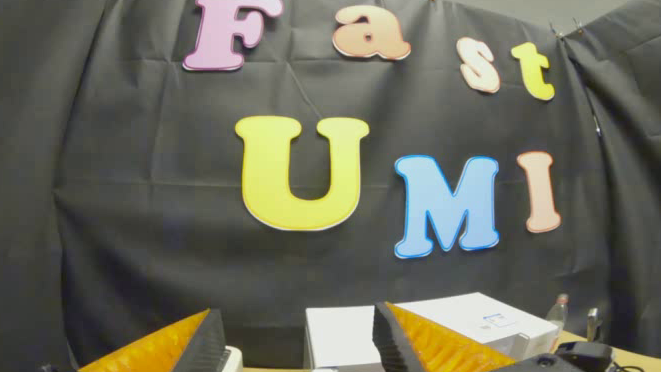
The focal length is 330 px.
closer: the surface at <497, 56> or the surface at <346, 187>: the surface at <346, 187>
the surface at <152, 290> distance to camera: 70 cm
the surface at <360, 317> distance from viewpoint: 62 cm
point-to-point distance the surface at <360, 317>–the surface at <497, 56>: 116 cm
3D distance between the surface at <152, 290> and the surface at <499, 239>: 104 cm
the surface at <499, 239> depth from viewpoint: 93 cm
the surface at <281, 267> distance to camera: 79 cm
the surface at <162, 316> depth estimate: 71 cm
